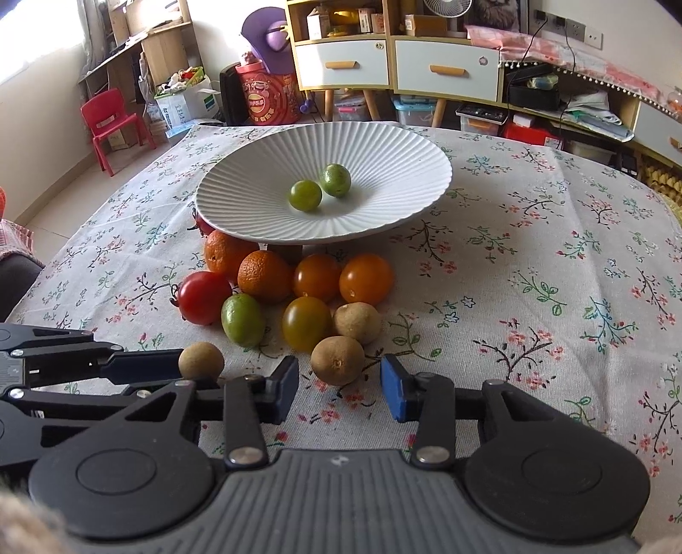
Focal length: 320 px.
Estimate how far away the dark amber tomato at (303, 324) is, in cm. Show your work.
Actual size ≈ 3.1 cm
Endpoints: (285, 341), (326, 304)
Size in the image = √((326 - 285)² + (341 - 304)²) = 55 px
Depth = focal length × actual size / size in the image = 320 × 3.1 / 55 = 18.0 cm
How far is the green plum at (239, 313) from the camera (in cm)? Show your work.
Actual size ≈ 3.5 cm
Endpoints: (232, 294), (253, 347)
Size in the image = √((253 - 232)² + (347 - 294)²) = 57 px
Depth = focal length × actual size / size in the image = 320 × 3.5 / 57 = 19.6 cm
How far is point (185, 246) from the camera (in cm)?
27.0
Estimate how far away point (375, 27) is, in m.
0.902
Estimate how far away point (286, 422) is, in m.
0.155
